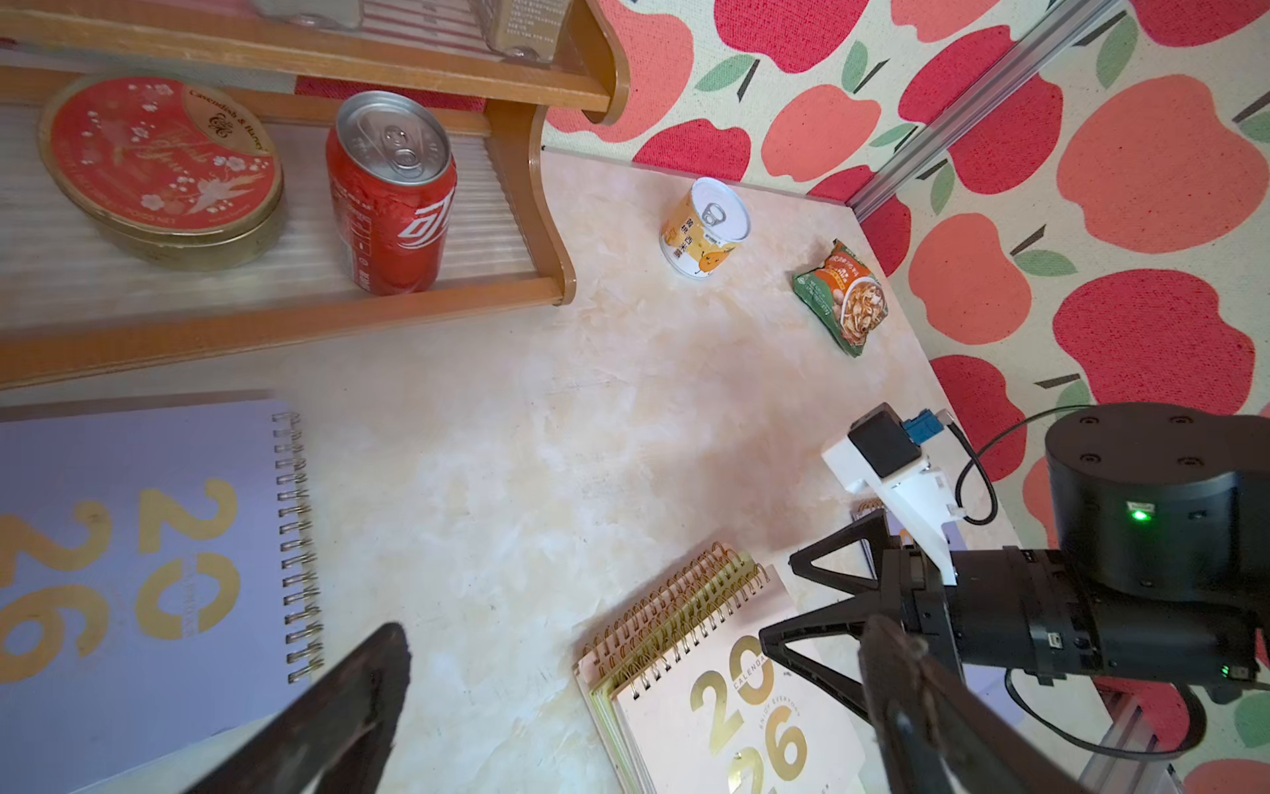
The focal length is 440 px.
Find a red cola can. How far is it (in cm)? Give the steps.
Position in the image: (390, 158)
Endpoints: (333, 200), (456, 182)
Size in pixels = √((456 − 333)² + (200 − 182)²) = 124 px
Actual size ≈ 6.5 cm
Depth = focal length × actual size ÷ size in pixels = 440 × 6.5 ÷ 124 = 23.1 cm
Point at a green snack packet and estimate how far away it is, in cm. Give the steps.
Position in the image: (840, 290)
Endpoints: (818, 267), (873, 328)
Size in pixels = √((873 − 818)² + (328 − 267)²) = 82 px
Actual size ≈ 10.7 cm
Depth = focal length × actual size ÷ size in pixels = 440 × 10.7 ÷ 82 = 57.4 cm
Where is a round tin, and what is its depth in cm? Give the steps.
Position in the image: (156, 153)
Endpoints: (161, 75), (161, 264)
Size in pixels = 264 − 75 = 189 px
Actual size ≈ 10.2 cm
Depth = focal length × actual size ÷ size in pixels = 440 × 10.2 ÷ 189 = 23.7 cm
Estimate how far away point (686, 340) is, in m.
0.44
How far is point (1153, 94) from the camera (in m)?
0.50
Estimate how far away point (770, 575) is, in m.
0.33
